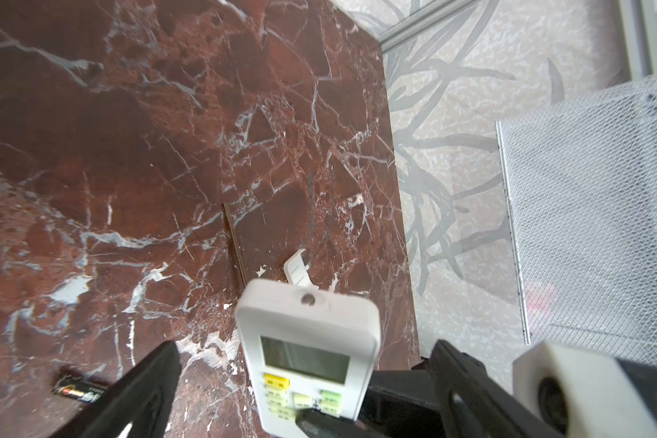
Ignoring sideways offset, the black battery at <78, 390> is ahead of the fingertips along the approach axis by 3.9 cm.
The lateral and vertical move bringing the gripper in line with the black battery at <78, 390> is 14.6 cm to the left and 8.3 cm down.
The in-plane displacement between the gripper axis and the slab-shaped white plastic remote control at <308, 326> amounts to 0.2 cm to the right and 1.3 cm up.
